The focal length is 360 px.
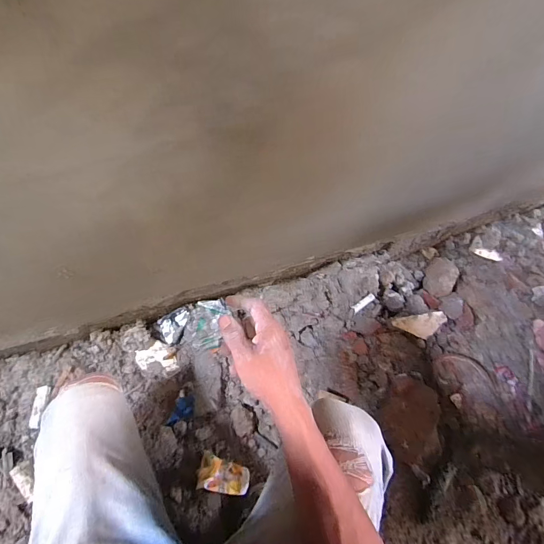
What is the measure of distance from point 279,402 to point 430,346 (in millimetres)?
639

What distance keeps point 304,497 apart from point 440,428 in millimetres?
550

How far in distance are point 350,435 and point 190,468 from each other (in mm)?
475

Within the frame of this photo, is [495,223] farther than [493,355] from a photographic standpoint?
Yes

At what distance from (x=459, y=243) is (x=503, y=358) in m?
0.324

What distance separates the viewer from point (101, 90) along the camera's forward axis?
0.324 meters

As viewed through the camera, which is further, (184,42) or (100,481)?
(100,481)

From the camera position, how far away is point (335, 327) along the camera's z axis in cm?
88.8

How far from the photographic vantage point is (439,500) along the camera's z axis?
2.422 feet

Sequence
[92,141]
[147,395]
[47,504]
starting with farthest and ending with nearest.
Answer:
[147,395] > [47,504] > [92,141]

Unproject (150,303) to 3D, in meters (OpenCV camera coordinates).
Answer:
(-0.259, 0.067, 0.762)

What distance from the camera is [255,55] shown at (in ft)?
1.096

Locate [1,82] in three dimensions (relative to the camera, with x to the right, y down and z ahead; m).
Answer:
(-0.222, -0.156, 0.294)

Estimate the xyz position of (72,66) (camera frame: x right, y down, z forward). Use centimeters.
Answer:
(-16.7, -17.2, 29.9)

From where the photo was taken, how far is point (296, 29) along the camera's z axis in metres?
0.328

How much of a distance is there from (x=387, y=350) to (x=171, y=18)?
2.613 feet

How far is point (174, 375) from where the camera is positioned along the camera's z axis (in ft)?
2.799

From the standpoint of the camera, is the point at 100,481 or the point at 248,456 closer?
the point at 100,481

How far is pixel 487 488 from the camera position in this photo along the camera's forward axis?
0.763 metres

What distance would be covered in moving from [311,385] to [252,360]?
1.678ft

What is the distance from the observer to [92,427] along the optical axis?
1.845 feet

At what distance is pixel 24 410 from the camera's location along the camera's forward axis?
80.5cm

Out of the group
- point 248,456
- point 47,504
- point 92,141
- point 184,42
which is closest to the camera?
point 184,42
